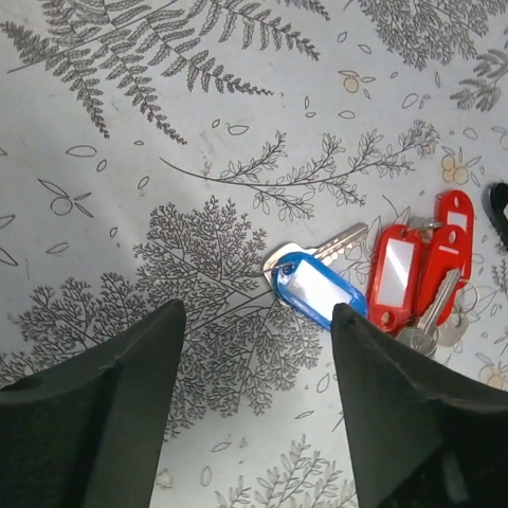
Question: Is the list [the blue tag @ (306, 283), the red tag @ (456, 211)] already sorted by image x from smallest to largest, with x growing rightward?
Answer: Yes.

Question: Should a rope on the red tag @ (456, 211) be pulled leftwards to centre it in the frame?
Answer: Yes.

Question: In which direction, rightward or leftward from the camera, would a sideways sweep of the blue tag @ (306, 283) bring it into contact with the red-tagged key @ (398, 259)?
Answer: Rightward.

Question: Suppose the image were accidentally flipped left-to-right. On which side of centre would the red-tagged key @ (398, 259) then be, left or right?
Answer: Left.

